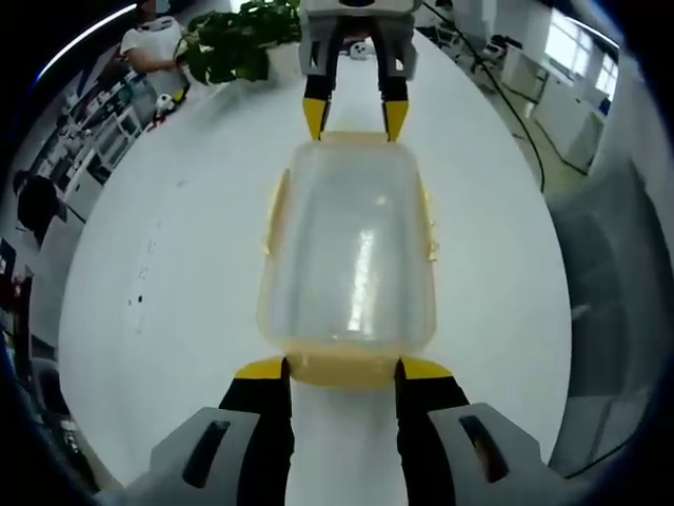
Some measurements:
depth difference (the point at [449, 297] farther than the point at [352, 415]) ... 3.8 centimeters.
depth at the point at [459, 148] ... 28.1 centimeters.
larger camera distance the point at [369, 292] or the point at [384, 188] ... The point at [384, 188].
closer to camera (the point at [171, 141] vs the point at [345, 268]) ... The point at [345, 268].
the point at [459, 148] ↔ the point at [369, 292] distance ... 26.9 centimeters.
